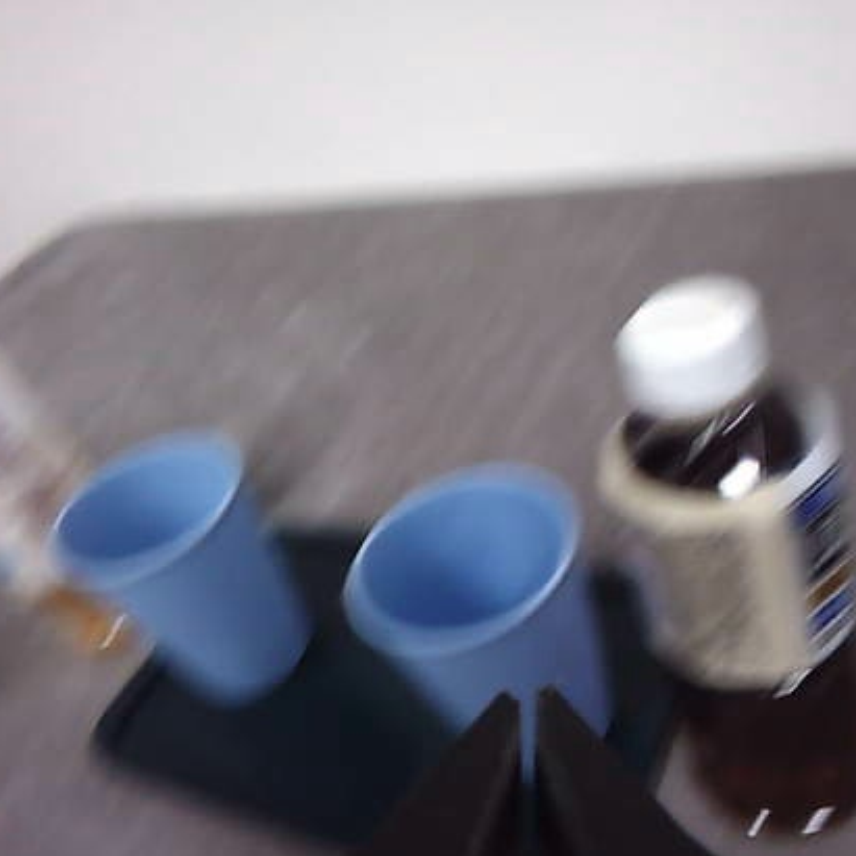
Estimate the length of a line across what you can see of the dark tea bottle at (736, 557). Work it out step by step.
Real size ≈ 5.5 cm
Opposite edges: (638, 568), (848, 545)
Size in the image = √((848 - 638)² + (568 - 545)²) = 211 px
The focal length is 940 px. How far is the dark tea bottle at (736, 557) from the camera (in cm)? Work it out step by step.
Depth = focal length · real size / size in the image = 940 · 5.5 / 211 = 24.5 cm
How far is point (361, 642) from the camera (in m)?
0.448
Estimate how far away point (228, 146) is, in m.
0.851
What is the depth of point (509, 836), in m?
0.104
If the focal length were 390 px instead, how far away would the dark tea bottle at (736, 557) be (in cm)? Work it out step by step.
Depth = focal length · real size / size in the image = 390 · 5.5 / 211 = 10.2 cm
